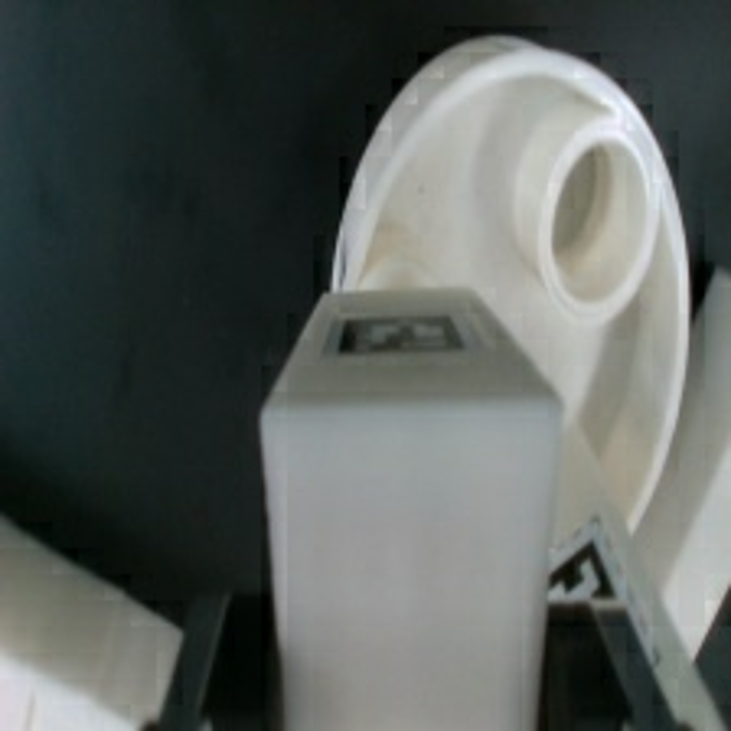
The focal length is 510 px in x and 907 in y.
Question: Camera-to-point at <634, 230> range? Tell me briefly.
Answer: It's roughly 14.6 cm from the lens.

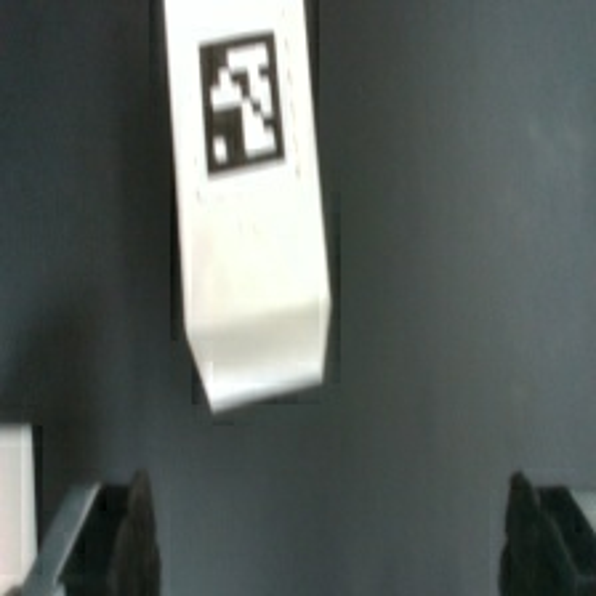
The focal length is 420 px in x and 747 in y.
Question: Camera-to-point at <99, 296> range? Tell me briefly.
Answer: It's roughly 13.2 cm from the lens.

